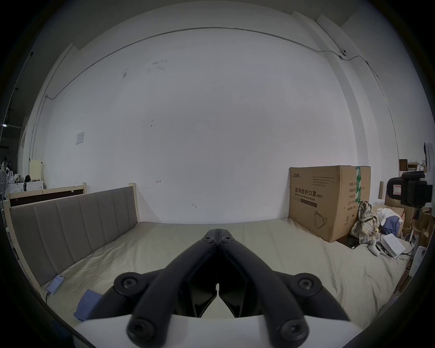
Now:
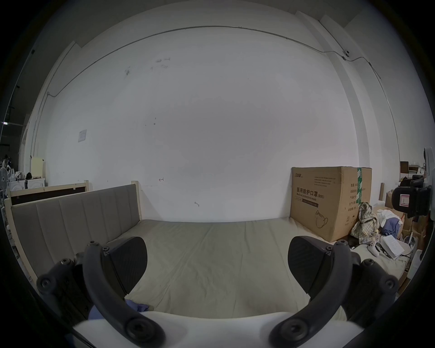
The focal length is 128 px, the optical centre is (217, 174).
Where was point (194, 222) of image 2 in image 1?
[192, 224]
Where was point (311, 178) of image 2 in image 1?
[309, 178]
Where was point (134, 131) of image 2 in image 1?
[131, 134]
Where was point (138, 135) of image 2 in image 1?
[135, 137]
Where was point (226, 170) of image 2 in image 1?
[223, 171]
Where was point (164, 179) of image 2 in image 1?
[161, 181]
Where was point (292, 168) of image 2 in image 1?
[290, 169]
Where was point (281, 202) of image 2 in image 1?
[279, 203]
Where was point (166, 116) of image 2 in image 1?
[163, 117]
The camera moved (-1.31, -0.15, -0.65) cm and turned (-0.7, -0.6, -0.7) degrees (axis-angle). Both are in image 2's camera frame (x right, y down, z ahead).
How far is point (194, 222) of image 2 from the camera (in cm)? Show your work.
In image 1: (192, 224)
Lens distortion: small
Corrected for the turn = (192, 224) rotated by (0.7, 0.6, 0.7) degrees = (193, 222)
Parallax in x = 193 - 194 = -1 px, too small to triangulate
Depth by eye ≈ 110.2 cm
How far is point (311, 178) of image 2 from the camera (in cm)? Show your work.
In image 1: (309, 178)
Lens distortion: too large to triangulate
Depth by eye ≈ 83.4 cm
